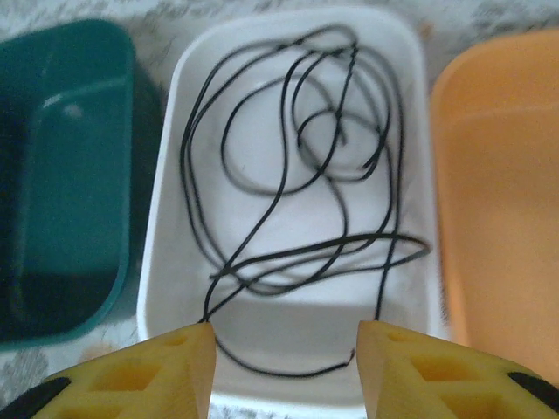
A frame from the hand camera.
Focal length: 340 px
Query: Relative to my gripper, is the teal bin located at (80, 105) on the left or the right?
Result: left
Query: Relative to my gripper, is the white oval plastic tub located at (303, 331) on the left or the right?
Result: right
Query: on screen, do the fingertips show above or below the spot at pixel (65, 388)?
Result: above
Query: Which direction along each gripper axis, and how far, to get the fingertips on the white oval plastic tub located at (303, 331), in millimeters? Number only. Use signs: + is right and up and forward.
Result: (14, -103, 107)
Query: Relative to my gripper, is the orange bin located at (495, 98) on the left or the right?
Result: right
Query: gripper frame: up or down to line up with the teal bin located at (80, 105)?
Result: up
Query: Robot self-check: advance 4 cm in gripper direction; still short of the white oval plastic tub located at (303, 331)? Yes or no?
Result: yes
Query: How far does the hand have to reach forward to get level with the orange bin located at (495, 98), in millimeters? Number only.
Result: 170
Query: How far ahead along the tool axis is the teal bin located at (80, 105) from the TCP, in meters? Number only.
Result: 0.269
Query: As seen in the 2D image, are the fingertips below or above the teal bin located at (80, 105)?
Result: below
